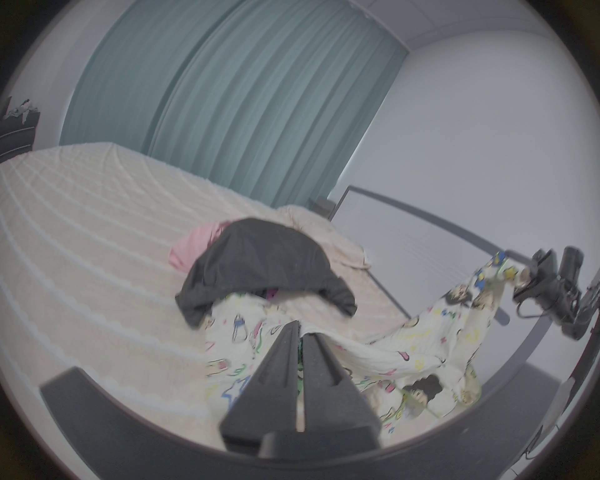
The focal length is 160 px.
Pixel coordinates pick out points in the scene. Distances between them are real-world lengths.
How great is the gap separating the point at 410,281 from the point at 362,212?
58.8 centimetres

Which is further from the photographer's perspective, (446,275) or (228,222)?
(446,275)

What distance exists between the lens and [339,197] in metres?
1.440

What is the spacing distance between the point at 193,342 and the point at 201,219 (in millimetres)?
420

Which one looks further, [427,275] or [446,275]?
[427,275]

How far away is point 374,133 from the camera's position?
126.1 centimetres

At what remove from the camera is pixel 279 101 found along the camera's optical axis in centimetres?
110.3

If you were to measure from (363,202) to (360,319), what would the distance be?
869mm

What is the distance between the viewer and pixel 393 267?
737 mm

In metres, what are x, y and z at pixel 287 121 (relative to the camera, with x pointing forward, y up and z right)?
(1.204, 1.022, -0.097)

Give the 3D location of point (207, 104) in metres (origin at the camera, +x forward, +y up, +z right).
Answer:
(0.967, 1.102, -0.746)

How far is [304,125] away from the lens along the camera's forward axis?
1256 mm

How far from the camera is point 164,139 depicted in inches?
38.51

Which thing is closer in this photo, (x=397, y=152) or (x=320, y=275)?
(x=320, y=275)

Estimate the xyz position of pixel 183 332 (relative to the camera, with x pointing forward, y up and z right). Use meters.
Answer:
(0.188, -0.137, -0.170)

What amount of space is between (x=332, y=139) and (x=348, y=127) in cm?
22.4

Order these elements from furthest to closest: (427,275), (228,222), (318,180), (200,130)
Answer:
(318,180) > (200,130) > (427,275) > (228,222)

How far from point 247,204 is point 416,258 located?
3.129 ft

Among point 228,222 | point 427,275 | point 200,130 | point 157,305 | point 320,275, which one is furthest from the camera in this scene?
point 200,130

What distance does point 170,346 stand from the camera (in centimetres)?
15.9

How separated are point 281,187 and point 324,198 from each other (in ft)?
1.471

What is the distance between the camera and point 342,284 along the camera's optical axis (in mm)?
458

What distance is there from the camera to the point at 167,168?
0.789 metres
